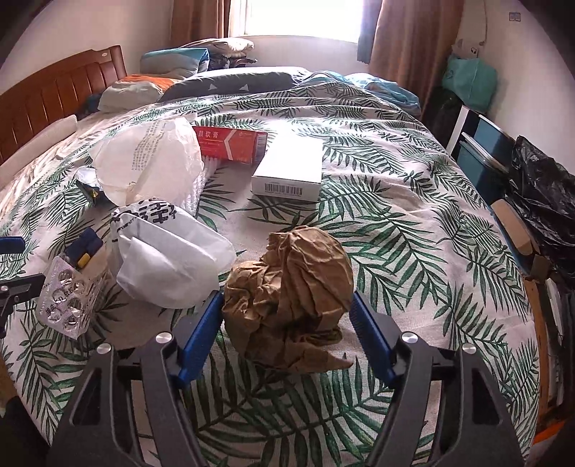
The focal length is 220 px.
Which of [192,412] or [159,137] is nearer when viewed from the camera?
[192,412]

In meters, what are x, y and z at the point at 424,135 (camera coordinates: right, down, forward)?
(0.399, -0.295, 0.490)

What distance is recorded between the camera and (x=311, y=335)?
0.304ft

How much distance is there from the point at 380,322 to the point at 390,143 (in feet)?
1.301

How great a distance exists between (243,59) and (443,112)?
5.058ft

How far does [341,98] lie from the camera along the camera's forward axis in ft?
1.847

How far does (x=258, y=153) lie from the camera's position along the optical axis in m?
0.252

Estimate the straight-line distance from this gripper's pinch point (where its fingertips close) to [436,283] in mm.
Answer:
124

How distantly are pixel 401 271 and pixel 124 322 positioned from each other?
0.217 meters

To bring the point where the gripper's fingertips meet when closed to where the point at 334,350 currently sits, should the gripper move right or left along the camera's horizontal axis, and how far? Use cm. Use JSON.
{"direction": "right", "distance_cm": 2.9}

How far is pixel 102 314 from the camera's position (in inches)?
4.73

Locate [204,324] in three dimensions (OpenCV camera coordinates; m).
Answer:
(-0.033, 0.036, 0.084)

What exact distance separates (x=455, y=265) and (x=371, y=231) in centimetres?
9.5

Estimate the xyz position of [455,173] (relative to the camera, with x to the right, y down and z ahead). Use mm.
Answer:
(350, -133, 338)

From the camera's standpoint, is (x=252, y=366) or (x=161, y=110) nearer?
(x=252, y=366)

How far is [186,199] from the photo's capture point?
184 mm

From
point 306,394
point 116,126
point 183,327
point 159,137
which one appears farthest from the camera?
point 116,126

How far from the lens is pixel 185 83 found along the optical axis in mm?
730

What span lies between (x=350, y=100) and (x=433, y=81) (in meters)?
1.466

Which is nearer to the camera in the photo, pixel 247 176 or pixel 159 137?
pixel 159 137

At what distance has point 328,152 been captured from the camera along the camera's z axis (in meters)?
0.308

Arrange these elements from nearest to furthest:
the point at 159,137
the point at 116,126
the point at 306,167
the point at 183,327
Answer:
1. the point at 183,327
2. the point at 159,137
3. the point at 306,167
4. the point at 116,126

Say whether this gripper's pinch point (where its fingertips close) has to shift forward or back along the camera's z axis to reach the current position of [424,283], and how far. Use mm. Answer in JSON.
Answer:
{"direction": "forward", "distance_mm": 21}

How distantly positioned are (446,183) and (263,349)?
1.207 ft

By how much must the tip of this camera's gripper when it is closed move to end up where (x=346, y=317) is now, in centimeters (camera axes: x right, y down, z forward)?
(3.9, 1.4, 0.5)

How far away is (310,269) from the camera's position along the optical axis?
89mm

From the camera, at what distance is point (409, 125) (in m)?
0.515
